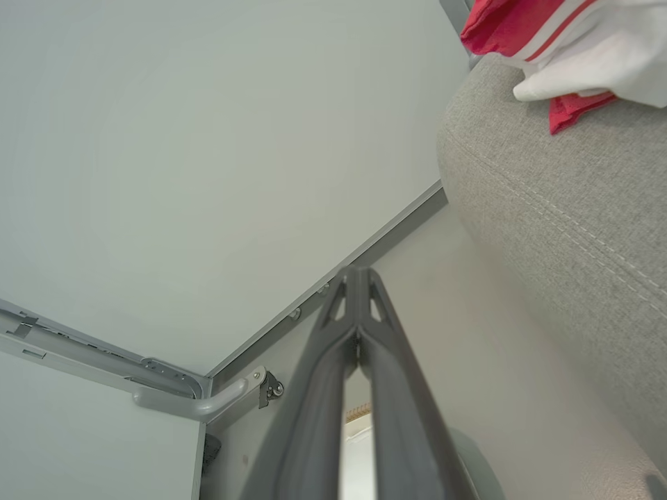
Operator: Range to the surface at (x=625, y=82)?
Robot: 15.6 cm
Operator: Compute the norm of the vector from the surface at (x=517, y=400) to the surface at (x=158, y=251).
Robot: 66.6 cm
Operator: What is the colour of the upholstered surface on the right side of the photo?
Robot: Light grey
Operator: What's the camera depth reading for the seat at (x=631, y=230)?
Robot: 16.3 cm
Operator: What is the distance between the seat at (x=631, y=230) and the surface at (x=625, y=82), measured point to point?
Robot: 7.3 cm
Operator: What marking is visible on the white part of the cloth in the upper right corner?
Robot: A thin red stripe runs alongside the larger red area.
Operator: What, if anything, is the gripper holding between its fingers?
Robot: Nothing
